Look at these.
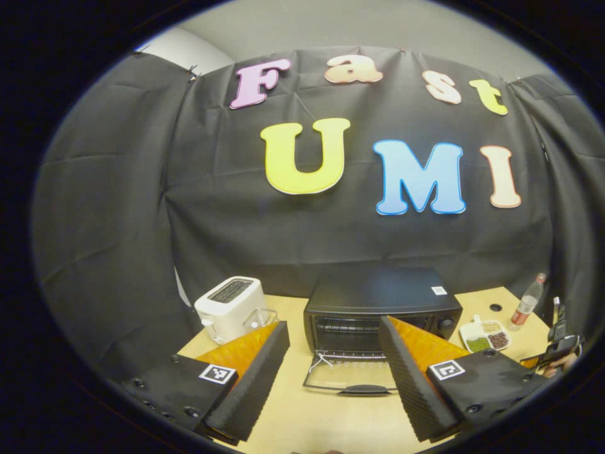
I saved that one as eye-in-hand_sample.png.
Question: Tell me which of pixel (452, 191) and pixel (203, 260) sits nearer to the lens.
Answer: pixel (452, 191)

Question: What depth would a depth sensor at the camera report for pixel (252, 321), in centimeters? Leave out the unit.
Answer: 52.2

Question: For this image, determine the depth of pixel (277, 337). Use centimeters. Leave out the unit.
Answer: 11.8

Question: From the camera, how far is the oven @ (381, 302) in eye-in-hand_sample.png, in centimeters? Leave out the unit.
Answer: 38.7

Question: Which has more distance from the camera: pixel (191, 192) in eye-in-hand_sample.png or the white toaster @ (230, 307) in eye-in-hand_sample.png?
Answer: pixel (191, 192) in eye-in-hand_sample.png

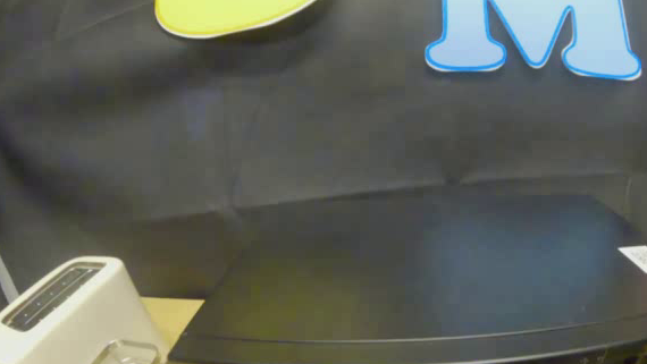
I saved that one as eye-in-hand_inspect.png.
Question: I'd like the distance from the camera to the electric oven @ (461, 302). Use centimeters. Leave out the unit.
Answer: 18.1

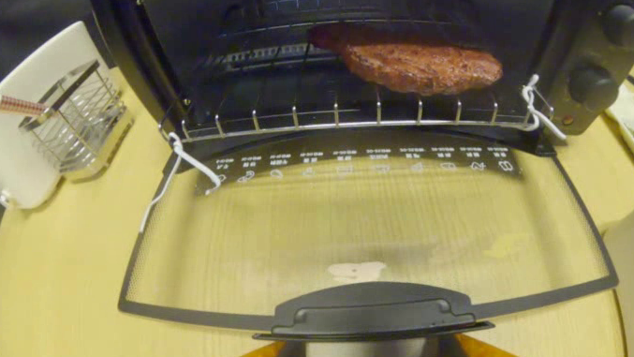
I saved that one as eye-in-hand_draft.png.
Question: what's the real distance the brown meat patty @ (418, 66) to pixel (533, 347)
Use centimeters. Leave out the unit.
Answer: 20.6

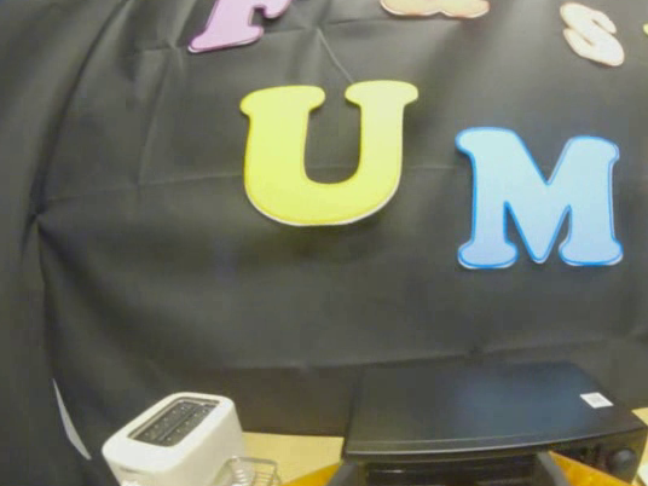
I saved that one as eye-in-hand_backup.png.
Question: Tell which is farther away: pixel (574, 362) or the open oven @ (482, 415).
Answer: pixel (574, 362)

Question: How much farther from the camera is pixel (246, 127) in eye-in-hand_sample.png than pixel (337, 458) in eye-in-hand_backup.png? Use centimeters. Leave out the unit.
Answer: 13.3

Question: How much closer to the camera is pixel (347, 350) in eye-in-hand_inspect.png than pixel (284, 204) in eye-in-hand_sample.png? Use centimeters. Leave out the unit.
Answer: 58.6

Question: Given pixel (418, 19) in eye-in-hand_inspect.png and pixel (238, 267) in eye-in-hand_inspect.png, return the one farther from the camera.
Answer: pixel (418, 19) in eye-in-hand_inspect.png

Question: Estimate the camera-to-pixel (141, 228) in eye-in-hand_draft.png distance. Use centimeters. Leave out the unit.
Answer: 21.5

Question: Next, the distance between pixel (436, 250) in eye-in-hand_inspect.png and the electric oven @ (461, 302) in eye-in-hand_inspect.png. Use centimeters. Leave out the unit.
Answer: 7.2

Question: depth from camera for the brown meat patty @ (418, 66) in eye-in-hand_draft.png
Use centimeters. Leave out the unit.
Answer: 15.4

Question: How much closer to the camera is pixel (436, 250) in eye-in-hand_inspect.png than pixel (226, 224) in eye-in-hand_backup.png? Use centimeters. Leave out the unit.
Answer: 48.4

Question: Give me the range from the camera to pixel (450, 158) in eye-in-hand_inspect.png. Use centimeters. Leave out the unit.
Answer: 47.7

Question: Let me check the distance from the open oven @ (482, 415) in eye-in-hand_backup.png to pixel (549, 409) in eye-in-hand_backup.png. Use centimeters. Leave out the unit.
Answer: 8.7

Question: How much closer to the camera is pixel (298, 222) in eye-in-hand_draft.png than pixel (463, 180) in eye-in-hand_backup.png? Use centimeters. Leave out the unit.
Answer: 48.9

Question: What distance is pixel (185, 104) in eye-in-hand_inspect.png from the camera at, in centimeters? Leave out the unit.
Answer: 50.2

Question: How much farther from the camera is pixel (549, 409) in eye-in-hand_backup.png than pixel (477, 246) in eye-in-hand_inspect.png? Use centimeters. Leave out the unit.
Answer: 12.3

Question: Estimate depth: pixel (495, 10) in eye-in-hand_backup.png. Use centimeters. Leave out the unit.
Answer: 68.9

